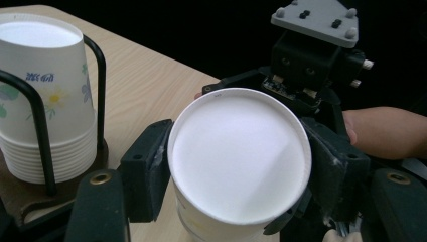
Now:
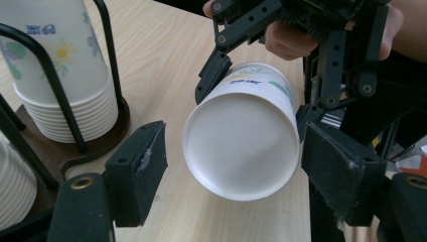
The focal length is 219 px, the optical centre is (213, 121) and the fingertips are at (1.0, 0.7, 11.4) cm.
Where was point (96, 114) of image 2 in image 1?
[74, 155]
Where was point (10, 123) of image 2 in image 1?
out of view
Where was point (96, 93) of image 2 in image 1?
[79, 135]
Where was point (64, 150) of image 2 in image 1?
[31, 192]
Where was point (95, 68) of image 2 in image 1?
[83, 112]
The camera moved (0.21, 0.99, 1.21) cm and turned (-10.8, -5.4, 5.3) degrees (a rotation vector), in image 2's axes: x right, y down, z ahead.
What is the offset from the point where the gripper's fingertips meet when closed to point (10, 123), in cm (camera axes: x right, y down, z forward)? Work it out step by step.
Match in image 1: out of view, so can't triangulate
Depth ≈ 12.4 cm
Right of the camera = (x − centre x) × depth / focal length = (10 − 213) × 12.4 / 219 = -11.5 cm
Down from the camera = (y − centre y) × depth / focal length = (123 − 121) × 12.4 / 219 = 0.1 cm
From the fingertips = (right, down, depth) − fingertips = (-11.5, 0.1, 12.4) − (1.0, 0.7, 11.4) = (-12.5, -0.6, 1.0) cm
Is that point where the fingertips would close? no
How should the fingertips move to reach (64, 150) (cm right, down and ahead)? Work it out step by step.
Match in image 1: (31, 192)
Lens distortion: small
With the camera's turn undone = (31, 192) rotated by (10.8, 5.4, -5.3) degrees = (75, 159)
Disparity in x = 75 − 64 = 11 px
Pixels from centre = 75 − 213 = -138 px
Depth = (focal length × move right − pixels from centre × move ahead) / disparity = (219 × 0.21 − (-138) × 1.21) / 11 = (45.99 − (-166.98)) / 11 = 212.97 / 11 = 19.4 cm
Right of the camera = (x − centre x) × depth / focal length = (64 − 213) × 19.4 / 219 = -13.2 cm
Down from the camera = (y − centre y) × depth / focal length = (150 − 121) × 19.4 / 219 = 2.6 cm
From the fingertips = (right, down, depth) − fingertips = (-13.2, 2.6, 19.4) − (1.0, 0.7, 11.4) = (-14.2, 1.9, 8.0) cm
Is that point where the fingertips would close? no
